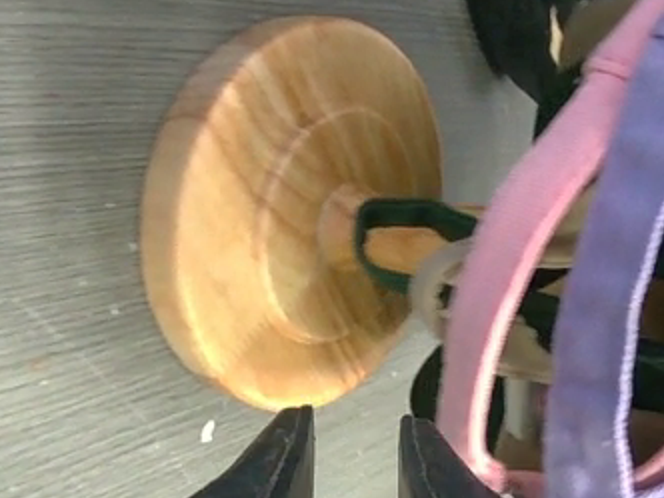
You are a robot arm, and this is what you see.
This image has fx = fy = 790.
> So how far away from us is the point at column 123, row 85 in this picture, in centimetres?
25.5
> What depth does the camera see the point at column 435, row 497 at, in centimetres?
9.8
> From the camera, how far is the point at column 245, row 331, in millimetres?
283
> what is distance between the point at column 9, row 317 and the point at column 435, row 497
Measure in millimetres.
178
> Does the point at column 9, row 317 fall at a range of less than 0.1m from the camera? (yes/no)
No.
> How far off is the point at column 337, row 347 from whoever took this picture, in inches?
12.7
